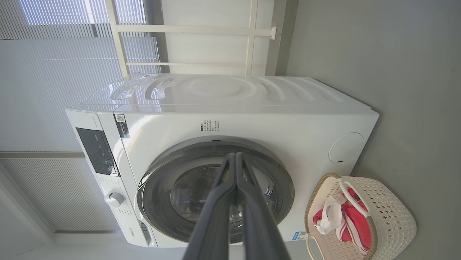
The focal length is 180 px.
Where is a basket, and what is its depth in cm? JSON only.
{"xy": [389, 217], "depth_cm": 34.3}
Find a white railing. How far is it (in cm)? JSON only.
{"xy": [252, 31], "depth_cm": 101.6}
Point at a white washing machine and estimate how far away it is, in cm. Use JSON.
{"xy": [162, 123], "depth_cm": 41.3}
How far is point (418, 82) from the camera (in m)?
0.367
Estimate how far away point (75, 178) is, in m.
1.507
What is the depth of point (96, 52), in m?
1.087
